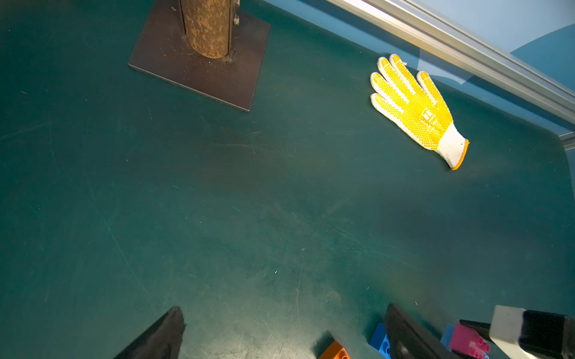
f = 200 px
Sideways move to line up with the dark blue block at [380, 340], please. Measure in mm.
For the dark blue block at [380, 340]: 121 mm to the right.

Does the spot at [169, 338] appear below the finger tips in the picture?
Yes.

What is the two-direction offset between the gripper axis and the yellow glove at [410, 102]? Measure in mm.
To center the yellow glove at [410, 102] on the tool axis, the gripper moves 224 mm to the right and 55 mm up.

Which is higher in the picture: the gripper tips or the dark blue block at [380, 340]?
The gripper tips are higher in the picture.

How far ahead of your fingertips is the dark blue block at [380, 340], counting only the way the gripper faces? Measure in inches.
Something like 3.3 in.

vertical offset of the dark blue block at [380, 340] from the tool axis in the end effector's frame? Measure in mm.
For the arm to point straight at the dark blue block at [380, 340], its up/down shift in the gripper's frame is 186 mm down.

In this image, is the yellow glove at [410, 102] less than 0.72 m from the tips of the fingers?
Yes.

